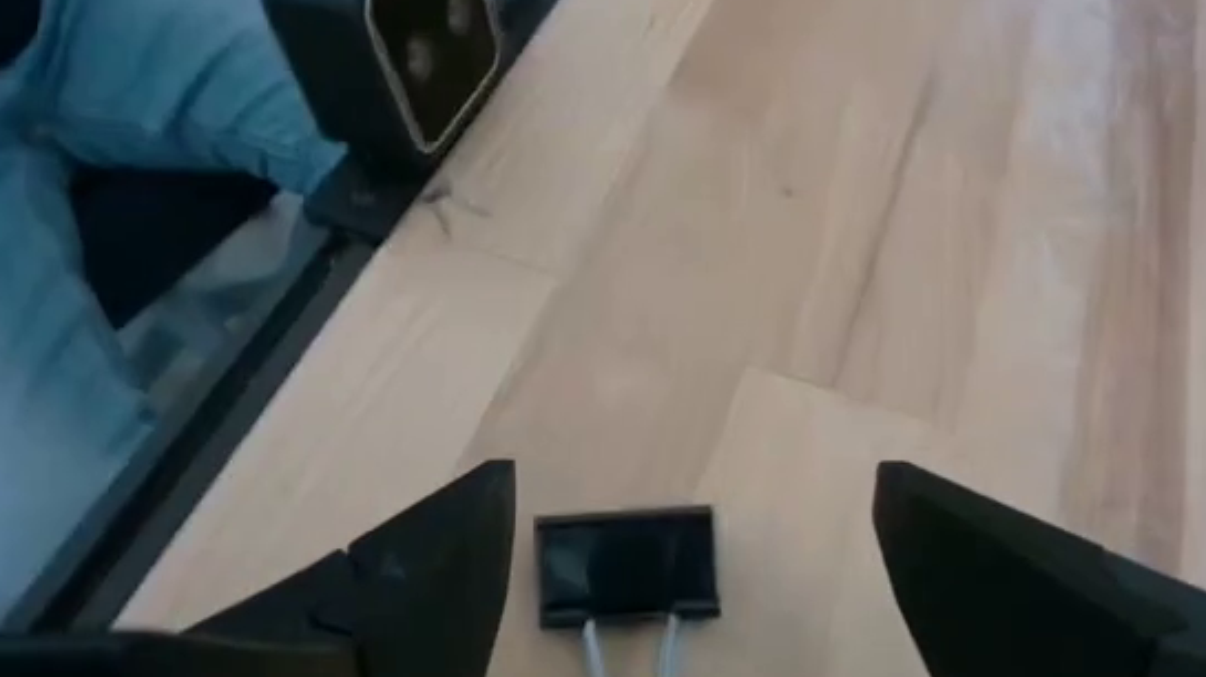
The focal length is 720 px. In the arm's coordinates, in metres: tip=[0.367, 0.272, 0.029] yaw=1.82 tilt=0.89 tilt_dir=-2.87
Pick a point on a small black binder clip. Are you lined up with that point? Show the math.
Small black binder clip: pixel (622, 571)
Spot straight below the gripper: (684, 550)
Gap right in the picture ≈ -0.012 m
Gap up in the picture ≈ -0.004 m
Picture right, in the arm's axes = (cos(yaw), sin(yaw)) = (cos(1.82), sin(1.82)) = (-0.247, 0.969)
Picture up, in the arm's axes = (-sin(yaw), cos(yaw)) = (-0.969, -0.247)
Move = gap right * picture right + gap up * picture up = -0.012 * (-0.247, 0.969) + (-0.004) * (-0.969, -0.247) = (0.007, -0.011) m
Goal = tip + move = (0.367, 0.272) + (0.007, -0.011) = (0.374, 0.261) m
Length of the move = sqrt(0.007^2 + (-0.011)^2) = 0.013 m
Lined up (within 0.02 m)? 0.013 < 0.02, so yes
